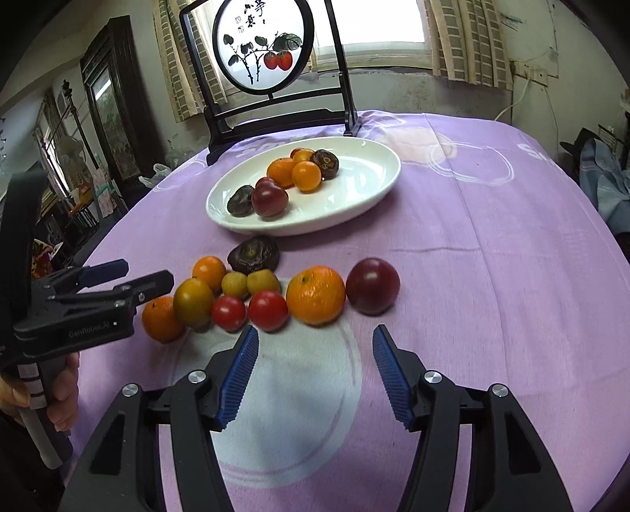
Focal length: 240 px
[request] Looking at this photo, what's the depth of the dark red plum?
[reply] ~15.5 centimetres.
[request] Measure the width of the dark red plum from the image.
[reply] ~3.7 centimetres.
[request] What's the red tomato's width?
[reply] ~3.0 centimetres.
[request] I want to know how far the white plate is from the camera.
[reply] ~28.8 centimetres.
[request] how far away is the orange from the camera in this shot
[reply] ~17.5 centimetres.
